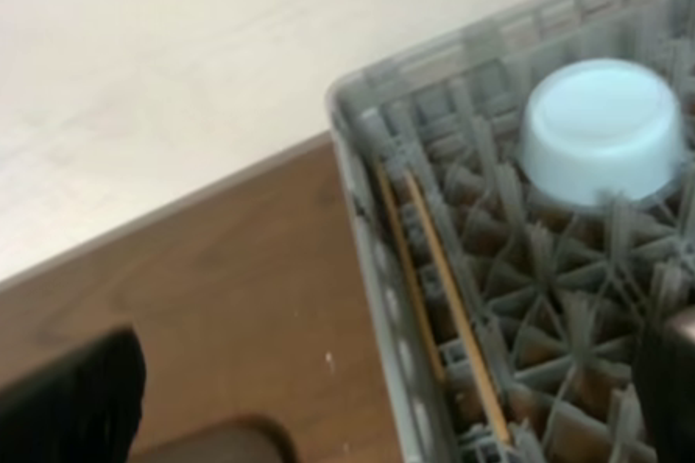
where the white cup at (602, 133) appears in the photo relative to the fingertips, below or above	Above.
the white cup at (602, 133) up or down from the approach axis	Down.
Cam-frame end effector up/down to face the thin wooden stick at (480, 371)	Down.
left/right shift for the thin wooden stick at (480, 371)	6.8 cm to the right.
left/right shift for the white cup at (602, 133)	14.8 cm to the right.
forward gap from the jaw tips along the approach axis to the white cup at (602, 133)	24.8 cm.
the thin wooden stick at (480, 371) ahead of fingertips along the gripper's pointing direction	18.2 cm.
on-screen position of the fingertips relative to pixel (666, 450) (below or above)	Above.
